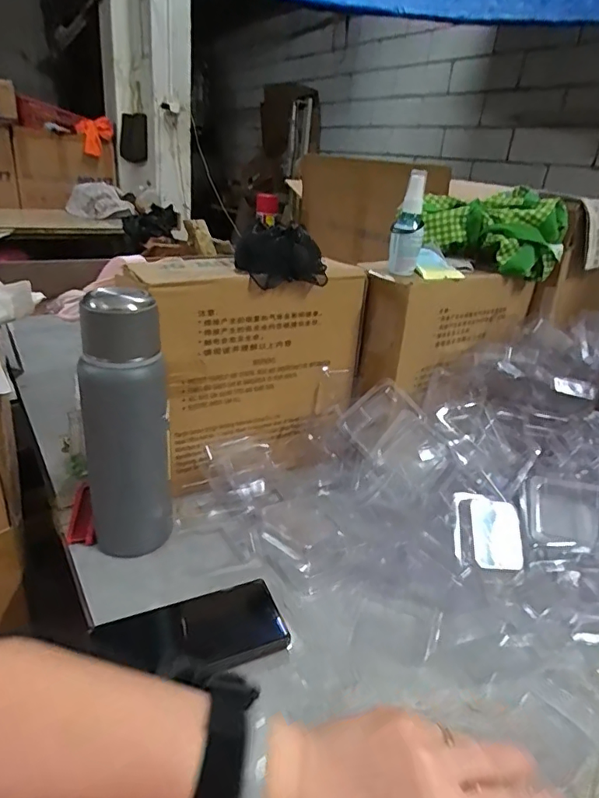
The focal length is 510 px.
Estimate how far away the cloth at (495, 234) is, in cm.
73.4
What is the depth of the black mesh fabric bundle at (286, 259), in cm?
59.9
